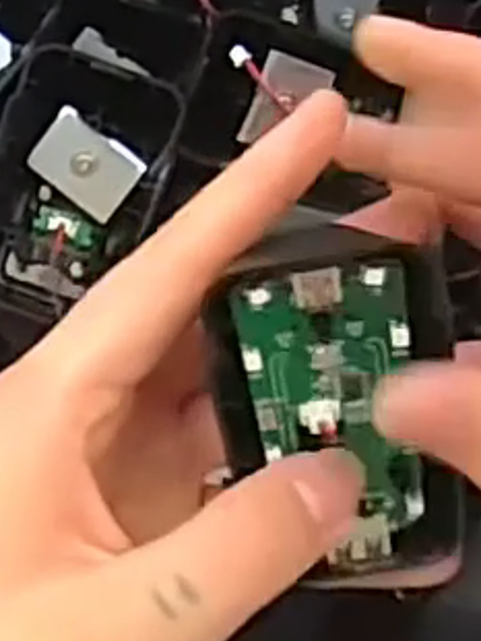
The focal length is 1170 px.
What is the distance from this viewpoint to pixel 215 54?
309mm

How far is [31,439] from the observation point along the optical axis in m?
0.221

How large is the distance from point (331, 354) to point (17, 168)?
125 mm

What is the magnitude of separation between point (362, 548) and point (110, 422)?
57mm

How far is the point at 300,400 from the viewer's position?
229mm

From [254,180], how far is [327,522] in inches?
2.59

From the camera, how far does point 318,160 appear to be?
0.759 ft

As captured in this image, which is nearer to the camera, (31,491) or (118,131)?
(31,491)

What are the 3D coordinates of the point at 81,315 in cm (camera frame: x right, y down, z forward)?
(-3.0, -0.1, 22.5)

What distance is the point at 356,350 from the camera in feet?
0.740

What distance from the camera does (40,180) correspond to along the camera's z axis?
316mm

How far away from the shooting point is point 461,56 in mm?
223

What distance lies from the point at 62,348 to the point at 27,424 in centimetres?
1.5

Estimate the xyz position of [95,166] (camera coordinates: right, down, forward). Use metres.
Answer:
(-0.039, -0.041, 0.312)

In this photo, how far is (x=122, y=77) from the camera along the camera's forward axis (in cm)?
29.4

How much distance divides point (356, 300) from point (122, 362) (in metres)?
0.045

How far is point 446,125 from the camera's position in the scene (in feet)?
0.739

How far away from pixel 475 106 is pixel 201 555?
0.097 meters

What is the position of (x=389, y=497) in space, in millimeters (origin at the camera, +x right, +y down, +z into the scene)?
(29, 34, 241)
